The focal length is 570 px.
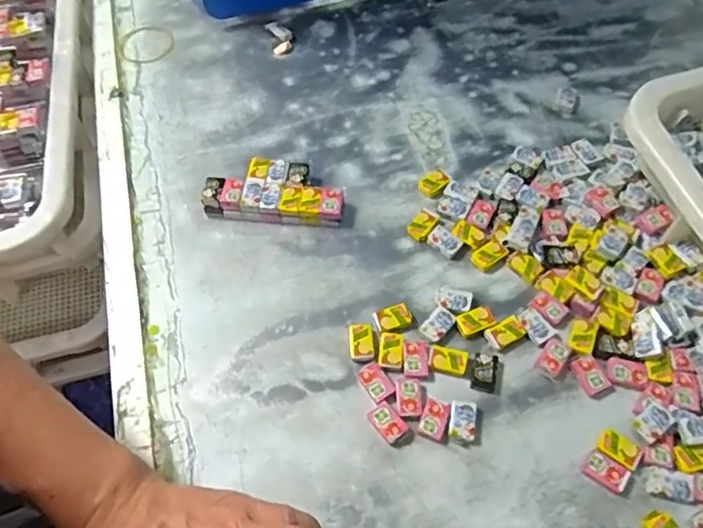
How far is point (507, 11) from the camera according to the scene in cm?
62.2

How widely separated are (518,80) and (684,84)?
0.15 m

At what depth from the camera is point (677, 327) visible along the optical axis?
0.40 meters

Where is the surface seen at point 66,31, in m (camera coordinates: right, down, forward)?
(-0.312, -0.254, 0.624)

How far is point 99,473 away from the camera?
31.7cm

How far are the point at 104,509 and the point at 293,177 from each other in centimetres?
28.6

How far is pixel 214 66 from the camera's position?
0.60 m

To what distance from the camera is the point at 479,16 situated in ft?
2.04

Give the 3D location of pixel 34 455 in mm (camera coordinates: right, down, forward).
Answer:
(-171, 103, 307)

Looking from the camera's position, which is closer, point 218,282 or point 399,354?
point 399,354

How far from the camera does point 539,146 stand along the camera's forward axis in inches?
20.64

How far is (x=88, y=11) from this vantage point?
668 millimetres

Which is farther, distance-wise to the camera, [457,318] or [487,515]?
[457,318]

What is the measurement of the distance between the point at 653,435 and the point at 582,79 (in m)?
0.35

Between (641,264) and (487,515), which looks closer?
(487,515)

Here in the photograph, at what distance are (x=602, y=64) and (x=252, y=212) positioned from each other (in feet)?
1.25

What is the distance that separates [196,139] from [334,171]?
0.462 ft

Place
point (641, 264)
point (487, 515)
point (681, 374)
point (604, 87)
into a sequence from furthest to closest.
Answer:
point (604, 87)
point (641, 264)
point (681, 374)
point (487, 515)

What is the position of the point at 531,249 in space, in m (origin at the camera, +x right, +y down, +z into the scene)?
(0.143, -0.012, 0.454)

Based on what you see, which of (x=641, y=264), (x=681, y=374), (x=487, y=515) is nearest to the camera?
(x=487, y=515)

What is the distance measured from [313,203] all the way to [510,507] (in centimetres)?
26.9

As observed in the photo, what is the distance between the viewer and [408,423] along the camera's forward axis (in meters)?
0.39

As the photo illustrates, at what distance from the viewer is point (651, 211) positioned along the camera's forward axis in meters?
0.46
